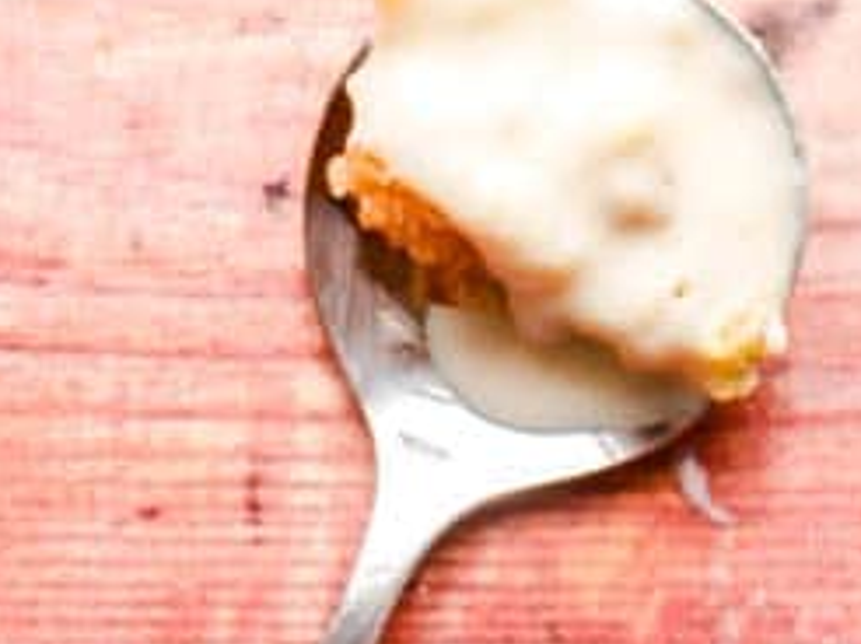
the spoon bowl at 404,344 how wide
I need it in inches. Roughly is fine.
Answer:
About 2 inches
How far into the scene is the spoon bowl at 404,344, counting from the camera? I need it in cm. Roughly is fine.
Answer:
About 46 centimetres
